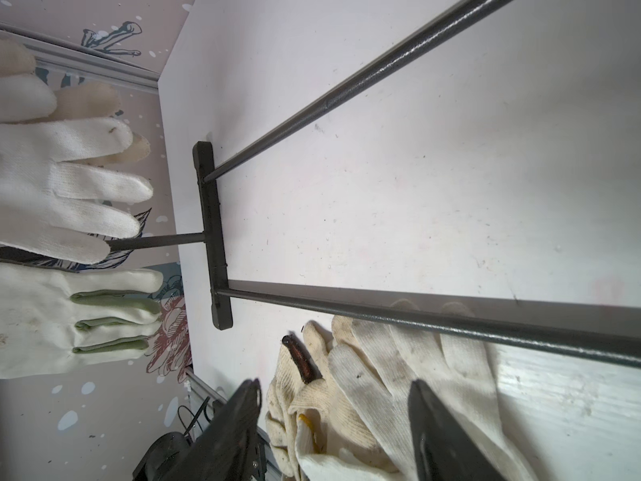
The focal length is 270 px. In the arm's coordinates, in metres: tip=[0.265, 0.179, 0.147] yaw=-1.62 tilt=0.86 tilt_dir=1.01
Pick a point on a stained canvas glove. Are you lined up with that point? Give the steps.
Stained canvas glove: pixel (29, 319)
Spot straight below the gripper: (472, 303)
Error right in the image: about -0.299 m
Error up in the image: about -0.033 m
Image right, in the arm's axes = (cos(yaw), sin(yaw)) = (cos(-1.62), sin(-1.62)) = (-0.049, -0.999)
Image up, in the arm's axes = (-sin(yaw), cos(yaw)) = (0.999, -0.049)
Move = error right * image right + error up * image up = -0.299 * (-0.049, -0.999) + (-0.033) * (0.999, -0.049) = (-0.018, 0.300) m
New position = tip + move = (0.265, 0.179) + (-0.018, 0.300) = (0.247, 0.479) m
Length of the move = sqrt((-0.018)^2 + 0.300^2) = 0.301 m
Lined up (within 0.02 m)? 0.301 >= 0.02, so no
